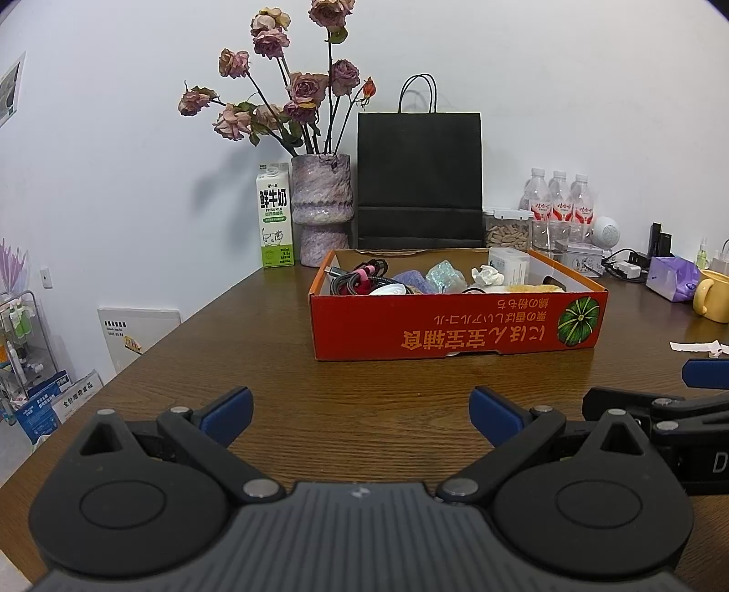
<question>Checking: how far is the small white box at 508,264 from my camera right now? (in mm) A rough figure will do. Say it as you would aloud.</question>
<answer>Four hundred nineteen millimetres.</answer>
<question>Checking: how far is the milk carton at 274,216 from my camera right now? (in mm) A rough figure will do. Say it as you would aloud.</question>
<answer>Seven hundred fifteen millimetres.</answer>
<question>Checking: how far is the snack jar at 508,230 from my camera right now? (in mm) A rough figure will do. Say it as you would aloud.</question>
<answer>Six hundred fifty millimetres.</answer>
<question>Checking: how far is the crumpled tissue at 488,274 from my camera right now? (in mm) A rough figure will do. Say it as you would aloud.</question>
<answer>Three hundred ninety-one millimetres.</answer>
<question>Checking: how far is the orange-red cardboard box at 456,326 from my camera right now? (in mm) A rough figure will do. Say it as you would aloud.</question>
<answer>Three hundred twenty-three millimetres.</answer>
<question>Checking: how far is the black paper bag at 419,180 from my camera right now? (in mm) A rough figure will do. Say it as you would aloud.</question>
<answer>Six hundred forty-four millimetres.</answer>
